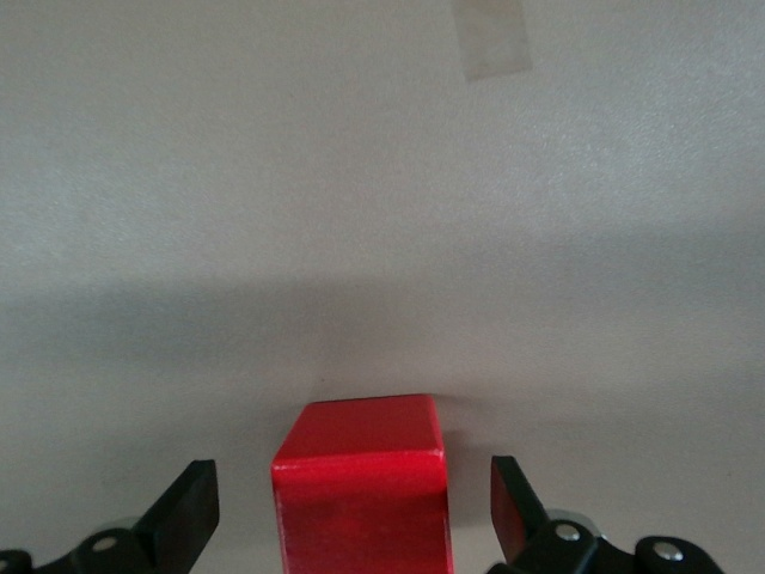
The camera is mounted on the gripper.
* **shift to point the jaws at the red block (millimeters):** 3 right, then 16 up
* **depth reading for the red block (millimeters):** 131
